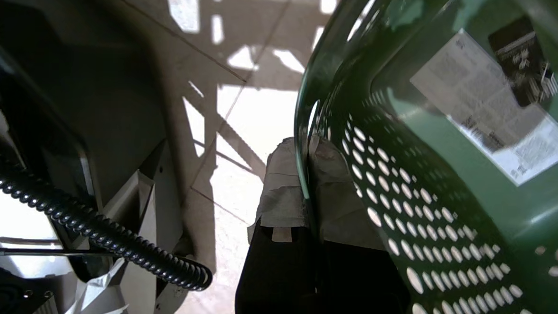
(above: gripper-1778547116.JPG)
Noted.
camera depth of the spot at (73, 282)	11.3 inches
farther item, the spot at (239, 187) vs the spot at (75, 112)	The spot at (239, 187)
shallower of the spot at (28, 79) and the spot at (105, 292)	The spot at (28, 79)
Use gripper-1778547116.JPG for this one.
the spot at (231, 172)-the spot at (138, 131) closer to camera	The spot at (138, 131)
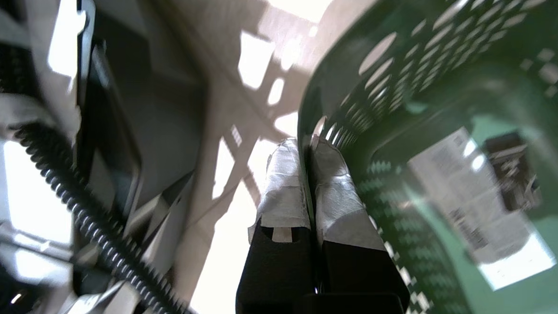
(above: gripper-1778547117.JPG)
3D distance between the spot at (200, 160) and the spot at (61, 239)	10.1 inches
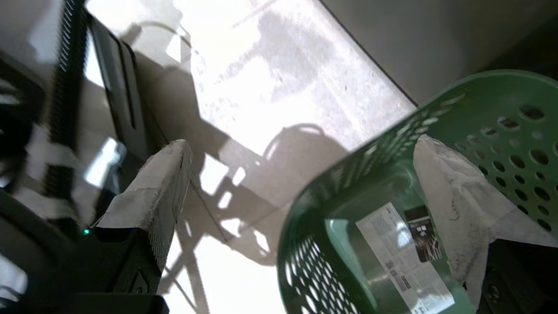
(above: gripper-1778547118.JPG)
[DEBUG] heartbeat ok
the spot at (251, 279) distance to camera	22.5 inches
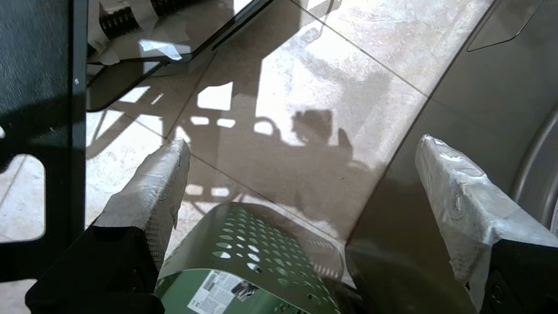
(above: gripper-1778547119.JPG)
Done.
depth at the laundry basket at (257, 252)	16.0 inches
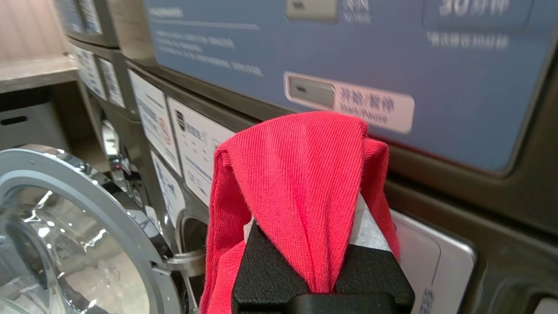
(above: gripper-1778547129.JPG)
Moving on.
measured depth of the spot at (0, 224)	20.2 inches
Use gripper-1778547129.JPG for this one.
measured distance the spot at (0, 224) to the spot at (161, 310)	12.4 inches
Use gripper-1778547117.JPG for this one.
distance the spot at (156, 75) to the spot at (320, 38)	8.7 inches
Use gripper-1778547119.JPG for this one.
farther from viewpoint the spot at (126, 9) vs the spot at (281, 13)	The spot at (281, 13)
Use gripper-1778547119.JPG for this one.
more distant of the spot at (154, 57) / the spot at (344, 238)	The spot at (344, 238)
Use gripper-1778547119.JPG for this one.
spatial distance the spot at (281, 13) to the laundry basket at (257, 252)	17.1 inches
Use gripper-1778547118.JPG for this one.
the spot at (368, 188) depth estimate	21.6 inches
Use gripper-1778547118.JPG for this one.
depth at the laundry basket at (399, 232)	21.1 inches
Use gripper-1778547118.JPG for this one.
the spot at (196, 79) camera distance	24.1 inches
